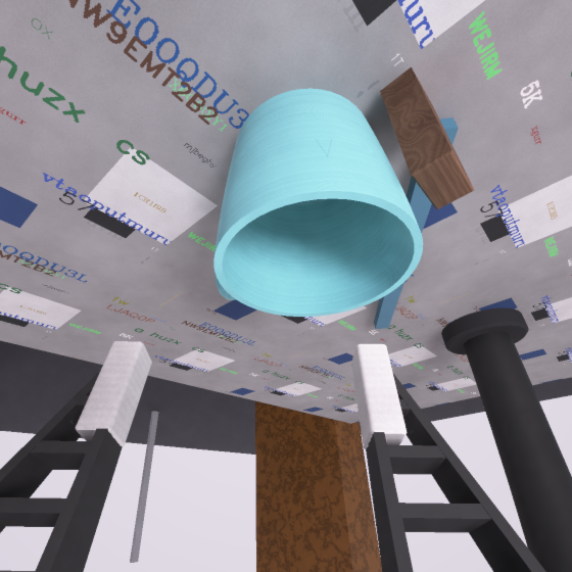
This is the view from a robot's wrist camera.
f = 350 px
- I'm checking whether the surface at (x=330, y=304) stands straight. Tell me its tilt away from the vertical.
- 2°.
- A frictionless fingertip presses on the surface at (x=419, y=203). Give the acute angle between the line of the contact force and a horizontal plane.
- 90°.
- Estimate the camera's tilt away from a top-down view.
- 57°.
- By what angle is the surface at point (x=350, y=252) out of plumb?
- 5°.
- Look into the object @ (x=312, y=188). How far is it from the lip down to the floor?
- 79 mm.
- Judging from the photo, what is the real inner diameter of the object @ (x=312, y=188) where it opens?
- 88 mm.
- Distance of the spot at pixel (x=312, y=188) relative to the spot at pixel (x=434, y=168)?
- 53 mm.
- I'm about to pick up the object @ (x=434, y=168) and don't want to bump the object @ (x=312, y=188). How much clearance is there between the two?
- 6 mm.
